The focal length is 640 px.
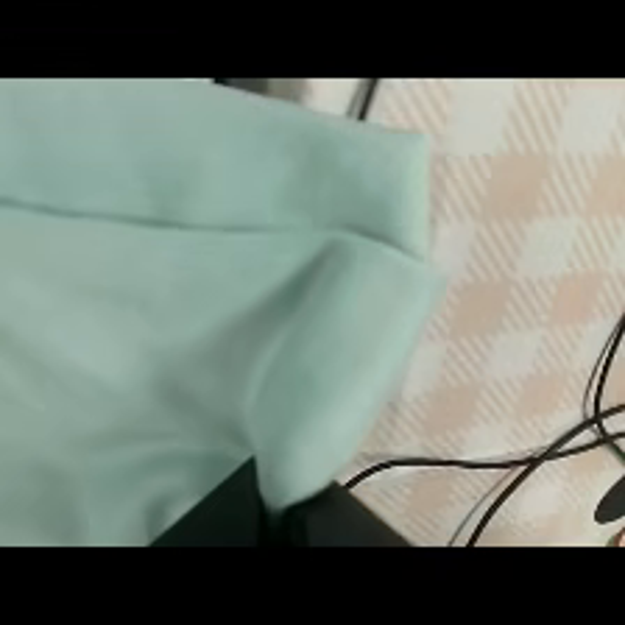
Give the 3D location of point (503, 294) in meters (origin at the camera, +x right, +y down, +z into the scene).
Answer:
(0.147, -0.034, 0.404)

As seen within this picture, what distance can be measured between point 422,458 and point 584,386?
0.144 meters

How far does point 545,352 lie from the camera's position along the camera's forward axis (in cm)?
44.5

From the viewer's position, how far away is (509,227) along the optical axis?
0.381 m

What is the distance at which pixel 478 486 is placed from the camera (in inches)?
18.93

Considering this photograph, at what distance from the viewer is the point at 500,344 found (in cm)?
42.3

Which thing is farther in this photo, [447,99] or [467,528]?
[467,528]

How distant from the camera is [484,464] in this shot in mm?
472

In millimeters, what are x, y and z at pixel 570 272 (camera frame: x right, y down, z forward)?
(196, -50, 420)

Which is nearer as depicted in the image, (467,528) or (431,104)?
(431,104)

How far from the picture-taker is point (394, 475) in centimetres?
43.6

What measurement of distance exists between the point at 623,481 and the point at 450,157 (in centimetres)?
37.3

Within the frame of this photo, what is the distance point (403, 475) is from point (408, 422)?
45 mm

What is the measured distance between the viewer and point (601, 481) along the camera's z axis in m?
0.547

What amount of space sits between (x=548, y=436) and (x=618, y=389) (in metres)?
0.068

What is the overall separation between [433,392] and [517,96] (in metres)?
0.181

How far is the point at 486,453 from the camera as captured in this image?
46.7cm

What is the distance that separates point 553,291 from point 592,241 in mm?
39

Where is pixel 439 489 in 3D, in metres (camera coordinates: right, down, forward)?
(0.122, 0.103, 0.463)

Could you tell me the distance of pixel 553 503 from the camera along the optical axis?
532mm

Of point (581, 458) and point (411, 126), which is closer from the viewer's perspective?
point (411, 126)
